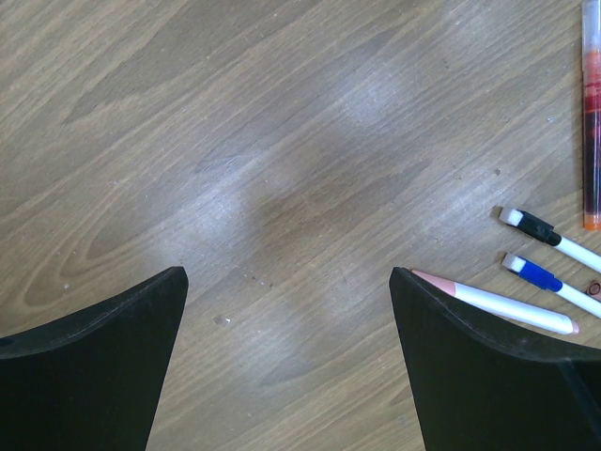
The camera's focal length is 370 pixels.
Roughly how far is the surface at (470, 353) from the surface at (506, 226) in the actual scene?
=> Roughly 20cm.
As seen in the photo, which lies farther from the camera: the surface at (470, 353) or the surface at (343, 62)?
=> The surface at (343, 62).
what depth is the surface at (62, 174) at
=> Roughly 24cm.
In this picture, how far from the camera is the surface at (412, 61)?
=> Roughly 23cm.
Please estimate how far the surface at (502, 279) lies from the surface at (343, 62).
=> Roughly 18cm.
Checking: how far is the surface at (88, 103) from my camera right now?
=> Roughly 23cm.
Work out how far the surface at (502, 279) is from the camera's viewpoint.
=> Roughly 25cm.
Along the viewing direction, how far away is the surface at (506, 226)?
=> Roughly 25cm.
